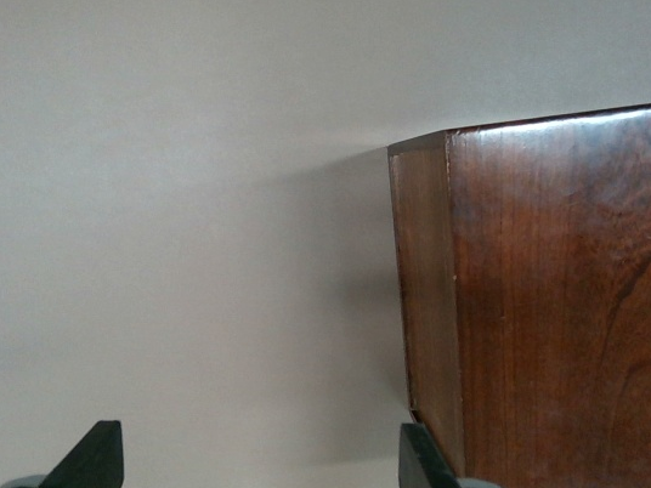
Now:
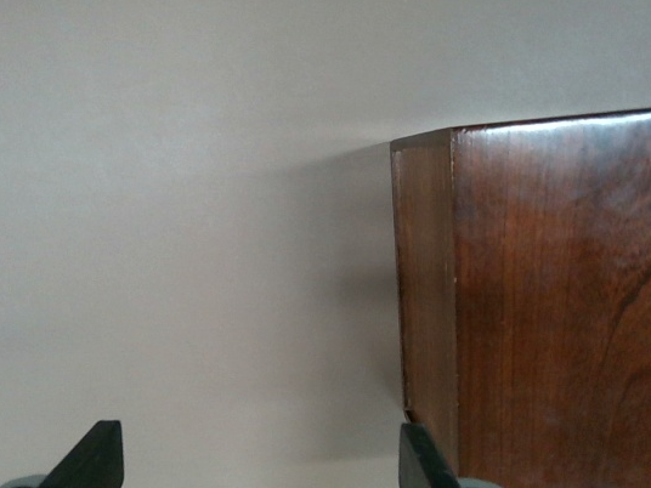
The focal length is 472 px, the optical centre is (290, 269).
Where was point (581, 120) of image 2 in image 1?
[571, 119]
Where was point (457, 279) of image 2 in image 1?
[456, 277]
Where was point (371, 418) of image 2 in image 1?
[377, 419]
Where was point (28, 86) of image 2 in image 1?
[33, 104]
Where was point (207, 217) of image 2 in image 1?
[210, 226]
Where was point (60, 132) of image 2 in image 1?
[65, 147]
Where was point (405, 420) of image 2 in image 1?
[409, 420]
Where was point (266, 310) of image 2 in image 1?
[271, 315]
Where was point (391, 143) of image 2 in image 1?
[388, 148]
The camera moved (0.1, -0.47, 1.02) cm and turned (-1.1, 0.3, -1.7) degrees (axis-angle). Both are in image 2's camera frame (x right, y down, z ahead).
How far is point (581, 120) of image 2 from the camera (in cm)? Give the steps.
Same point in image 1: (571, 119)
Lens distortion: small
Corrected for the turn = (571, 119) rotated by (1.1, -0.3, 1.7) degrees = (574, 118)
Parallax in x = 574 - 581 = -7 px, too small to triangulate
Estimated depth: about 33.8 cm
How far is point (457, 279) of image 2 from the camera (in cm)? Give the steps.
Same point in image 1: (456, 277)
Lens distortion: small
Corrected for the turn = (456, 277) rotated by (1.1, -0.3, 1.7) degrees = (453, 273)
Parallax in y = 273 - 279 = -6 px, too small to triangulate
Estimated depth: about 36.2 cm
